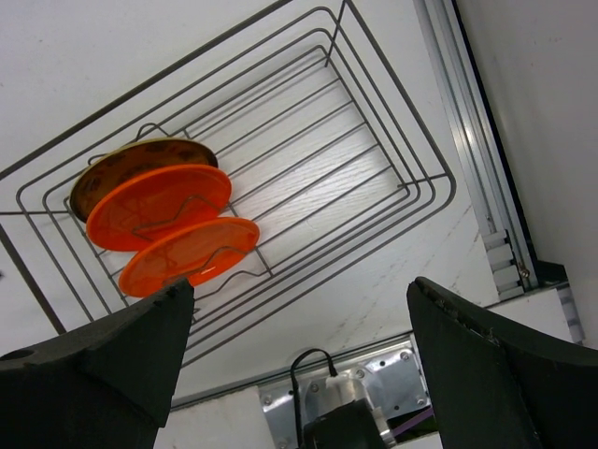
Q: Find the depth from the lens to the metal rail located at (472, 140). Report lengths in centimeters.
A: ~47cm
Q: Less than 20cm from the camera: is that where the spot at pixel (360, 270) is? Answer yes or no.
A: No
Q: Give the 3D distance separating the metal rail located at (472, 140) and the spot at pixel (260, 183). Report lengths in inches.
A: ~11in
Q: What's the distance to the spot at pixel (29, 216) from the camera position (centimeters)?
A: ~45cm
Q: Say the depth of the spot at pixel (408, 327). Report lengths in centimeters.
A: ~46cm
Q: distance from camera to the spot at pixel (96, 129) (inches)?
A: ~18in
